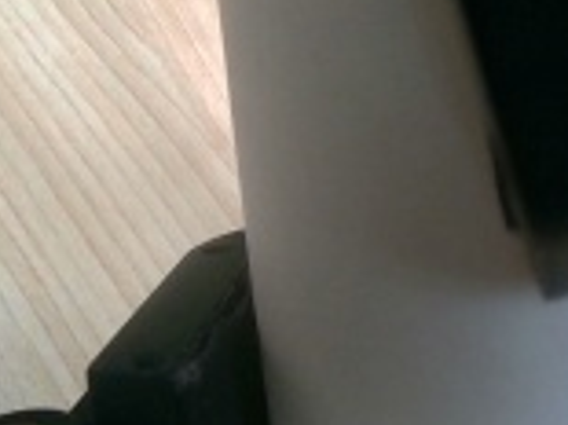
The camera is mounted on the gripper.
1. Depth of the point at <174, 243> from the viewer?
19.7 centimeters
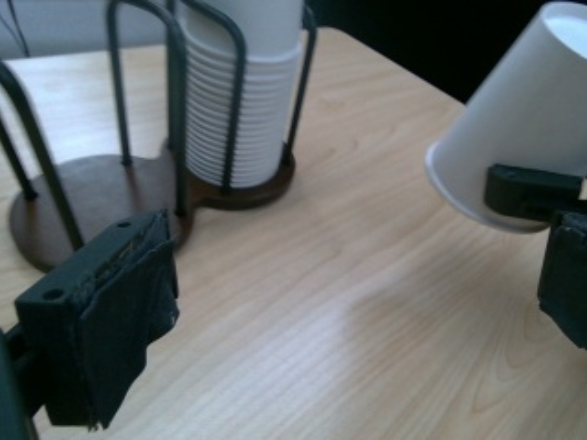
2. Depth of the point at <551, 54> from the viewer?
15.7 centimeters
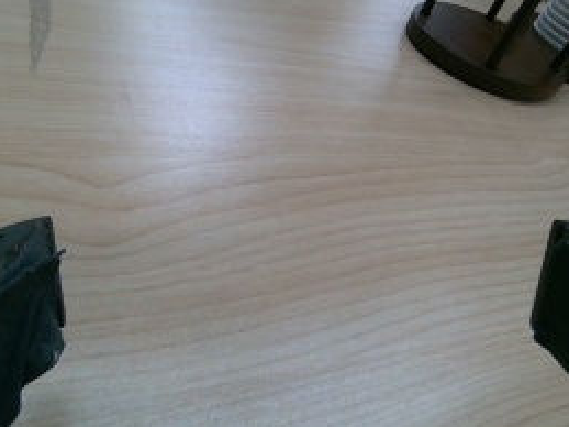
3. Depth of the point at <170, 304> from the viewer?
13.3 centimeters
